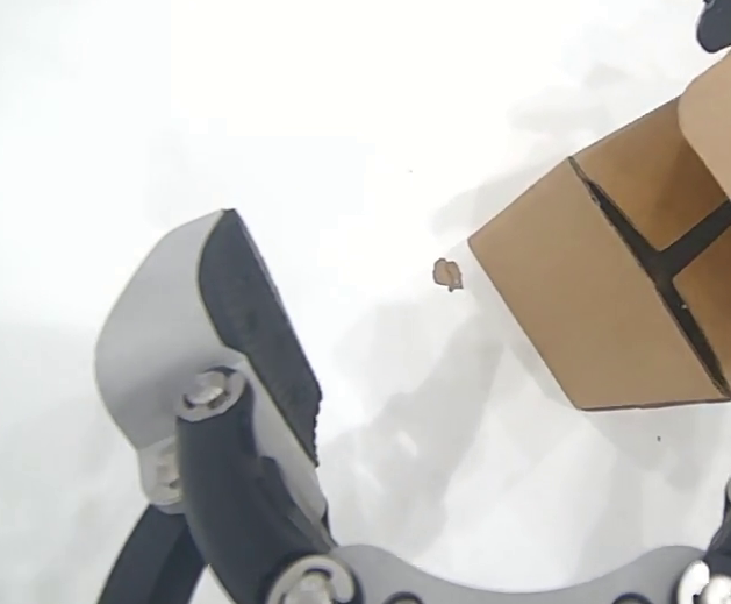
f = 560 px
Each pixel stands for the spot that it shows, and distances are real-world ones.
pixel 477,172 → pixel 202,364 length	16.8 centimeters
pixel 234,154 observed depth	20.7 centimeters
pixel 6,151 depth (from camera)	19.2 centimeters
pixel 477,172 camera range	22.7 centimeters
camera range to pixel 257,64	21.6 centimeters
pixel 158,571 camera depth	9.0 centimeters
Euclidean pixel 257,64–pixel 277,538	18.8 centimeters
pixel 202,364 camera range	8.6 centimeters
